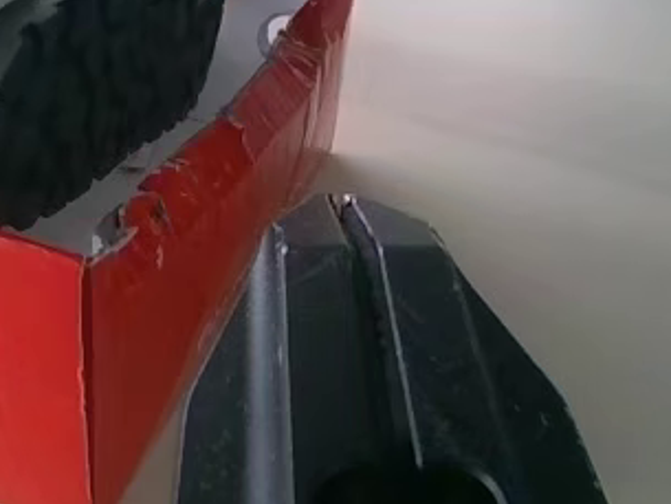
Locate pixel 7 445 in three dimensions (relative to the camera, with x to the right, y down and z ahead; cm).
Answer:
(-5.5, 3.3, 14.5)

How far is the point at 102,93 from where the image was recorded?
0.473 ft

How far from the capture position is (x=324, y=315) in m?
0.07

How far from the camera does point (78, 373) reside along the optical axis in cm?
12.8

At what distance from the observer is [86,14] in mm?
133

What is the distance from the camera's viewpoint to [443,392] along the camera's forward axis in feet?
0.21

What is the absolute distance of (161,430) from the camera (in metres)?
0.17

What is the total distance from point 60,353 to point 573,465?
0.08 meters

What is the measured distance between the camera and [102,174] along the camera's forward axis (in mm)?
154

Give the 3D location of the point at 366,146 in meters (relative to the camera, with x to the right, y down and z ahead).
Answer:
(0.010, -0.036, 0.298)

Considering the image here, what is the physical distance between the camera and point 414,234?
9.0 centimetres

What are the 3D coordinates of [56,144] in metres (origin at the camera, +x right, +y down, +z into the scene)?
(-0.045, -0.017, 0.137)

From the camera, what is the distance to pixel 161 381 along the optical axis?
0.532 feet
